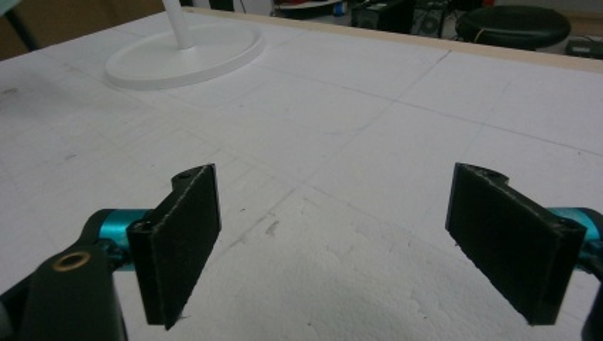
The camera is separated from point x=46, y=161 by 0.257 metres.
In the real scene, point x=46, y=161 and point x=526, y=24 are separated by 1.174 metres, point to point.
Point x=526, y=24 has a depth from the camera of 0.907 metres.
